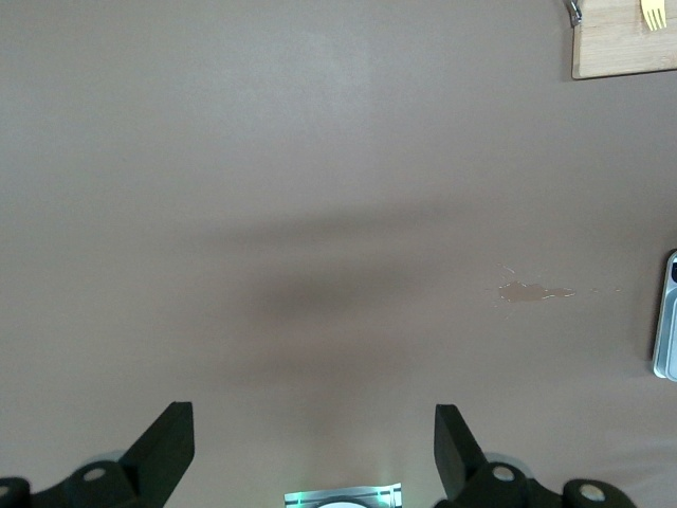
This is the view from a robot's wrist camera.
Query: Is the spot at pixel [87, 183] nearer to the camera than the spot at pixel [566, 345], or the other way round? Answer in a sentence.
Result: The spot at pixel [87, 183] is closer to the camera.
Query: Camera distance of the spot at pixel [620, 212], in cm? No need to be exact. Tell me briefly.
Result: Depth: 56 cm.
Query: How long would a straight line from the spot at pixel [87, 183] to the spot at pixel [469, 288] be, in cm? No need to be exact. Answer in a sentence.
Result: That's roughly 53 cm.
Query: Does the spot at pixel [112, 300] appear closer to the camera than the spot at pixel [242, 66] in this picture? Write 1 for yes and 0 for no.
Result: 0
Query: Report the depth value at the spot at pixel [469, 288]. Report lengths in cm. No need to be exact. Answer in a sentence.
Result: The depth is 58 cm.
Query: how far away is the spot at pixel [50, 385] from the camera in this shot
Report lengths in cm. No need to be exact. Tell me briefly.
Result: About 60 cm.
